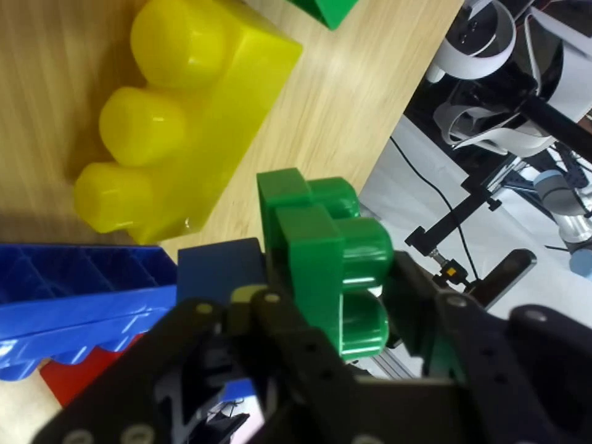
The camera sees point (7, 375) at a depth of 179 millimeters.
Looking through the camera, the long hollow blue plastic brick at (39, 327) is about 166 millimeters away.
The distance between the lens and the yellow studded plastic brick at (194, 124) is 148 millimeters.
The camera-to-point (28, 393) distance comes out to 261 millimeters.
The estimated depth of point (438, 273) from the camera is 721 millimeters.
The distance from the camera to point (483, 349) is 101 millimeters.
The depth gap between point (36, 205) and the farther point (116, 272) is 51 millimeters.
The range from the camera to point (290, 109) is 253 millimeters.
